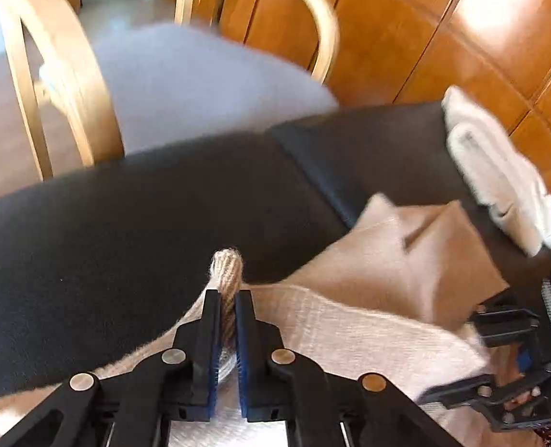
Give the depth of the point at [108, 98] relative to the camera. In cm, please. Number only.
19.6
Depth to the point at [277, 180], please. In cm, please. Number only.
23.3
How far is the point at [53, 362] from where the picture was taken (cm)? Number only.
10.9
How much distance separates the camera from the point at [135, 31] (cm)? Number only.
46.1
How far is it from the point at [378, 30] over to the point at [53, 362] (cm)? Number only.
119.6
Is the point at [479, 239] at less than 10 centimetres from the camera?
No
